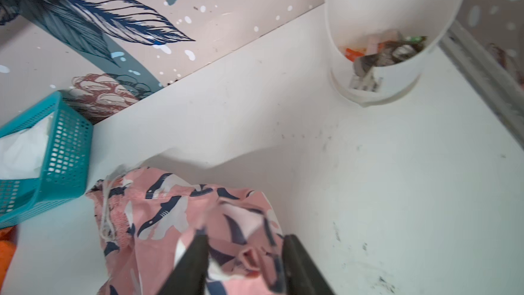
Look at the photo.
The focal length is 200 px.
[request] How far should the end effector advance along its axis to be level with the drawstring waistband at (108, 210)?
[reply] Roughly 0.204 meters ahead of the tips.
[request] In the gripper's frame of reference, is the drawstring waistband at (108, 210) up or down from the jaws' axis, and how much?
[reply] It's 0.200 meters down.
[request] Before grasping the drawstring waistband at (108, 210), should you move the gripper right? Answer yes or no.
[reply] no
